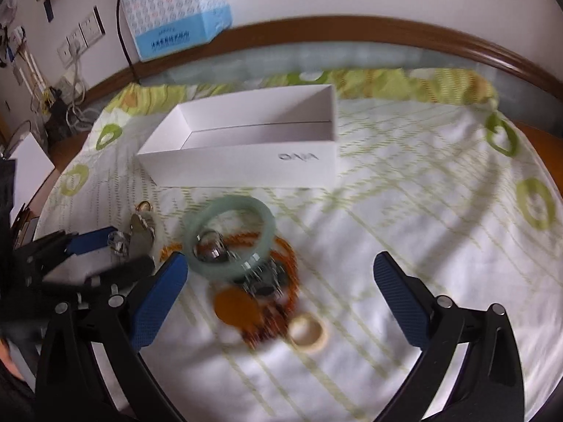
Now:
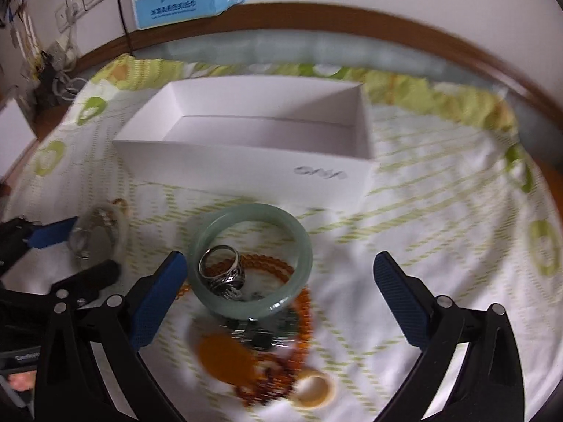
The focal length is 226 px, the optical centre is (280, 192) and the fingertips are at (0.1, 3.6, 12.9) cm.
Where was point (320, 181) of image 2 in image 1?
[300, 165]
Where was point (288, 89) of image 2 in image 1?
[273, 99]
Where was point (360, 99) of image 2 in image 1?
[331, 96]
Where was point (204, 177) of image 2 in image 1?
[213, 174]
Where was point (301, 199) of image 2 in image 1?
[289, 182]
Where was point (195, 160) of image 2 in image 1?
[205, 162]
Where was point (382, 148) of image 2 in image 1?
[360, 135]
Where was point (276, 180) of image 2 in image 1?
[266, 169]
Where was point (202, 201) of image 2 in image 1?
[213, 194]
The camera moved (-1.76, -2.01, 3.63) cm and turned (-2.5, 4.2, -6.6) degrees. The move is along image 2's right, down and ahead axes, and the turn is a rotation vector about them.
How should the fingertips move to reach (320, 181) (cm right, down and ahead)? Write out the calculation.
Match in image 1: (300, 165)
Lens distortion: small
Without the rotation = (300, 165) rotated by (2.5, -4.2, 6.6) degrees = (287, 157)
Shift in x = 287 - 320 = -33 px
Pixels from centre = 287 - 280 = 7 px
Depth = (focal length * move right - pixels from centre * move ahead) / shift = (226 * (-1.76) - 7 * 3.63) / (-33) = (-397.76 - 25.41) / (-33) = -423.17 / (-33) = 12.8 cm
Right of the camera = (x - centre x) * depth / focal length = (320 - 280) * 12.8 / 226 = 2.3 cm
Down from the camera = (y - centre y) * depth / focal length = (181 - 192) * 12.8 / 226 = -0.6 cm
Offset = (right, down, depth) - fingertips = (2.3, -0.6, 12.8) - (0.1, 3.6, 12.9) = (2.2, -4.2, -0.1) cm
Between the fingers? no
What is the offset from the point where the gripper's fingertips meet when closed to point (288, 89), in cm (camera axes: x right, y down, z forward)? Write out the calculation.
Match in image 1: (273, 99)
Lens distortion: small
Without the rotation = (273, 99) rotated by (2.5, -4.2, 6.6) degrees = (268, 86)
Shift in x = 268 - 288 = -20 px
Pixels from centre = 268 - 280 = -12 px
Depth = (focal length * move right - pixels from centre * move ahead) / shift = (226 * (-1.76) - (-12) * 3.63) / (-20) = (-397.76 - (-43.56)) / (-20) = -354.2 / (-20) = 17.7 cm
Right of the camera ≈ 0.7 cm
Down from the camera ≈ -8.6 cm
Offset = (right, down, depth) - fingertips = (0.7, -8.6, 17.7) - (0.1, 3.6, 12.9) = (0.6, -12.2, 4.8) cm
Between the fingers? no
